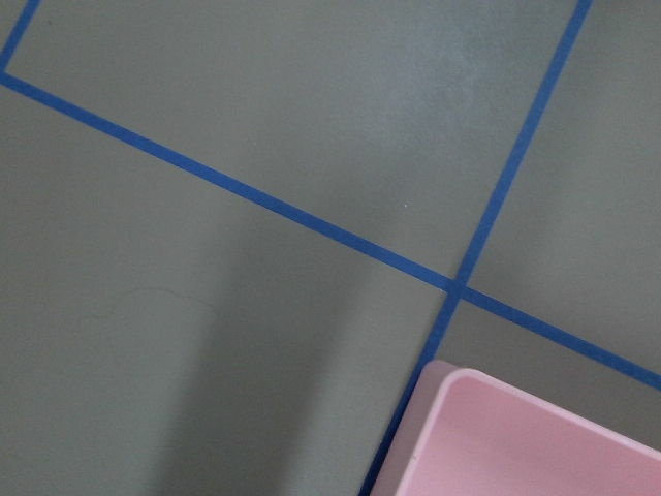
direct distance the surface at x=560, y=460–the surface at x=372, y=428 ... 13.7 cm
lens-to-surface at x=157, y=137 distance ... 37.6 cm
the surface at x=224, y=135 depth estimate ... 37.3 cm
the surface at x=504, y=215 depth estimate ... 36.1 cm
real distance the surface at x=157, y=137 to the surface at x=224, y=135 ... 5.3 cm
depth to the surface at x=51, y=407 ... 36.2 cm
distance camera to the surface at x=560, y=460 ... 34.4 cm
